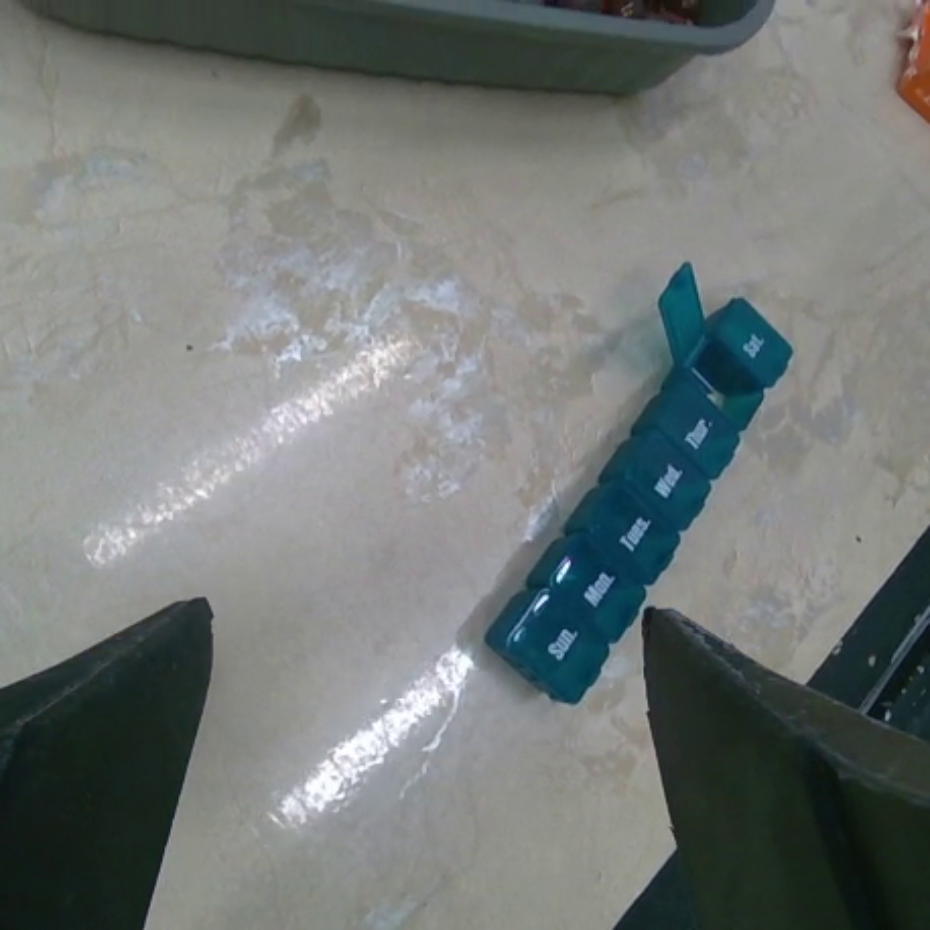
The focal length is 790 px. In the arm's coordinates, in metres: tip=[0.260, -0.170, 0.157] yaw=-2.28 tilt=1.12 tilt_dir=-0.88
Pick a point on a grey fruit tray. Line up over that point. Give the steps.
Grey fruit tray: pixel (470, 41)
Where the gripper would land: (299, 655)
Offset right in the image ≈ 0.045 m
Offset up in the image ≈ 0.233 m
Image right, in the arm's axes = (cos(yaw), sin(yaw)) = (cos(-2.28), sin(-2.28)) = (-0.651, -0.759)
Image up, in the arm's axes = (-sin(yaw), cos(yaw)) = (0.759, -0.651)
Move = offset right × image right + offset up × image up = 0.045 × (-0.651, -0.759) + 0.233 × (0.759, -0.651) = (0.148, -0.186) m
New position = tip + move = (0.260, -0.170) + (0.148, -0.186) = (0.408, -0.356) m
Length of the move = √(0.148² + (-0.186)²) = 0.238 m
Lined up already (within 0.02 m)? 0.238 ≥ 0.02, so no
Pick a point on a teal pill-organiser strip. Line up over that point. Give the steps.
Teal pill-organiser strip: pixel (557, 630)
Where the gripper would land: (299, 655)
Offset right in the image ≈ 0.091 m
Offset up in the image ≈ 0.009 m
Image right, in the arm's axes = (cos(yaw), sin(yaw)) = (cos(-2.28), sin(-2.28)) = (-0.651, -0.759)
Image up, in the arm's axes = (-sin(yaw), cos(yaw)) = (0.759, -0.651)
Move = offset right × image right + offset up × image up = 0.091 × (-0.651, -0.759) + 0.009 × (0.759, -0.651) = (-0.052, -0.075) m
New position = tip + move = (0.260, -0.170) + (-0.052, -0.075) = (0.208, -0.245) m
Length of the move = √((-0.052)² + (-0.075)²) = 0.091 m
Lined up already (within 0.02 m)? 0.091 ≥ 0.02, so no
